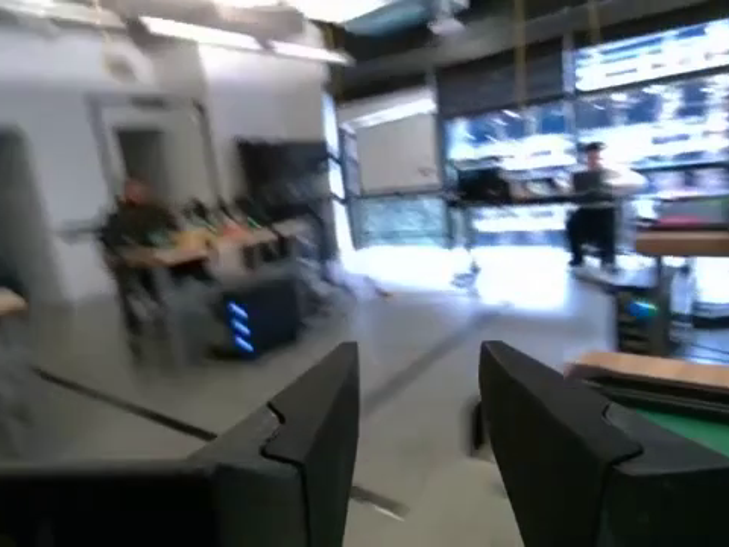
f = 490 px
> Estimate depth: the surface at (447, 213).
Approx. 5.13 meters.
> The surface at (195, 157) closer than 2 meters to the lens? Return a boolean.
False
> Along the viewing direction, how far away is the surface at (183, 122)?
Approx. 4.99 meters.
